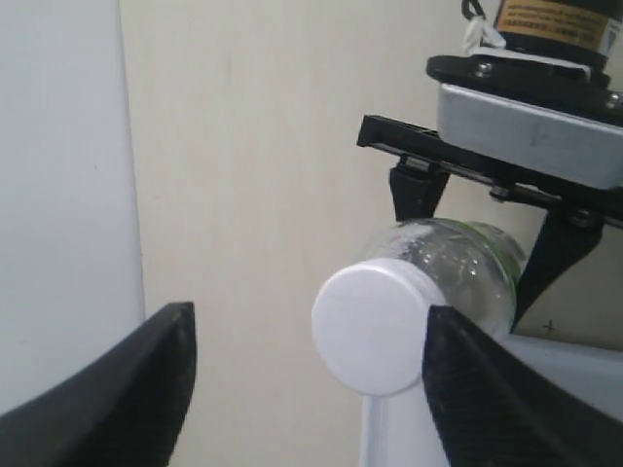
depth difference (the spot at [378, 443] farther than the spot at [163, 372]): 10.7 inches
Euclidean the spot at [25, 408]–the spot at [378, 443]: 13.5 inches
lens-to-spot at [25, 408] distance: 2.8 inches
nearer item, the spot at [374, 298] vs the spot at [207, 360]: the spot at [374, 298]
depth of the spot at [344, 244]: 15.4 inches
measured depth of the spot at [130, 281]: 19.6 inches
